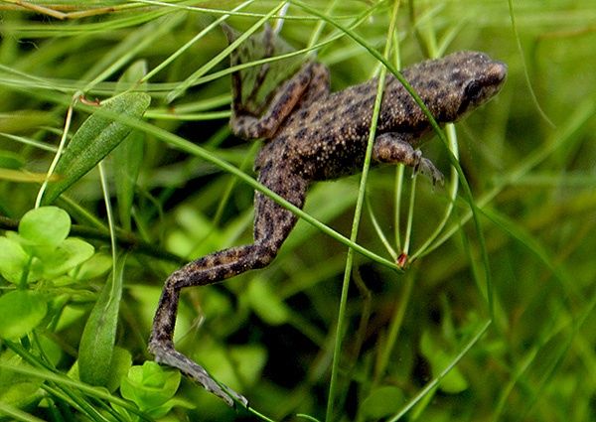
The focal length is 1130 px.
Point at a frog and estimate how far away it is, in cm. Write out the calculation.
Pixel: (322, 153)
Opposite edges: (149, 341), (480, 52)
Size in pixels = sqrt((480 - 149)^2 + (341 - 52)^2) = 439 px
Physical size: about 5.8 cm
Depth = focal length * physical size / size in pixels = 1130 * 5.8 / 439 = 14.9 cm
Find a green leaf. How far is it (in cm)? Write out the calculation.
Pixel: (128, 154)
Opposite edges: (124, 227), (138, 61)
Size in pixels = sqrt((138 - 124)^2 + (227 - 61)^2) = 167 px
Physical size: about 2.2 cm
Depth = focal length * physical size / size in pixels = 1130 * 2.2 / 167 = 14.9 cm
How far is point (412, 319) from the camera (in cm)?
19.6
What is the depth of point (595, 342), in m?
0.196
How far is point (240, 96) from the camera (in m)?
0.157
